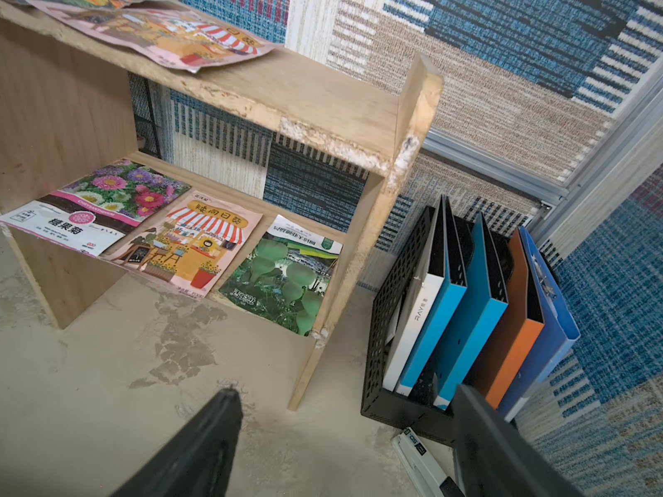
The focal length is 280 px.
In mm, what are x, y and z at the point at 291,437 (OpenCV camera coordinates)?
(-62, 279, 448)

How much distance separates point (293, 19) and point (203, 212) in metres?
0.326

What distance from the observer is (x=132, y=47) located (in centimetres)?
19.8

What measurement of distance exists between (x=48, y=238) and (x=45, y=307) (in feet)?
0.588

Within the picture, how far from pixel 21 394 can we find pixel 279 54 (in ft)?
1.746

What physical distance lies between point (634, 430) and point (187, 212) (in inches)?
23.85

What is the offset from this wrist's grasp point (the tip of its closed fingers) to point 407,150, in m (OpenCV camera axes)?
(0.048, -0.115, 0.101)

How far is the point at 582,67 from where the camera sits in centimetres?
40.3

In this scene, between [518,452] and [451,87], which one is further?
[451,87]

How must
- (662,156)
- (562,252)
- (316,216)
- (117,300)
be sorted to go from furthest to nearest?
(316,216), (117,300), (562,252), (662,156)

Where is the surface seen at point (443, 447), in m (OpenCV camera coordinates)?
(0.206, 0.340, 0.503)

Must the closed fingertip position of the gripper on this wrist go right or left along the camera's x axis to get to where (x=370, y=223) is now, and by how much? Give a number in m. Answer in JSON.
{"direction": "right", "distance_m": 0.028}

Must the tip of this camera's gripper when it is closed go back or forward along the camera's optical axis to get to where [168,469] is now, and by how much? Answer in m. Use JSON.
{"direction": "back", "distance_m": 0.031}

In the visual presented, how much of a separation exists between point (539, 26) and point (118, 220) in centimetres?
63.4

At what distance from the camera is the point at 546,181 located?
0.485m

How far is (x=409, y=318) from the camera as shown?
0.365m

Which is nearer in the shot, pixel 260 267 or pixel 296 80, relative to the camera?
pixel 296 80

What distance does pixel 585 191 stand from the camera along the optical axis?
470mm

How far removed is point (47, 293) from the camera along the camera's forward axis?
16.53 inches

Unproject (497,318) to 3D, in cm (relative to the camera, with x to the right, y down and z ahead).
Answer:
(21.0, 8.2, 34.0)

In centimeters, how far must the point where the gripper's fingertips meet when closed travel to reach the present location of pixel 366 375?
49.2

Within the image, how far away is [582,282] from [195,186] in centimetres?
64.0

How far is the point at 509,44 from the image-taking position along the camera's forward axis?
1.340ft

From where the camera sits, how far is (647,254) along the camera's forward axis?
34.4 cm

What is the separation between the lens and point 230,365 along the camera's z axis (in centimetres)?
50.1

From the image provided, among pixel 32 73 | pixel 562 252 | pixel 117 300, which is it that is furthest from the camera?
pixel 117 300

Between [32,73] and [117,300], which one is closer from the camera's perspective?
[32,73]
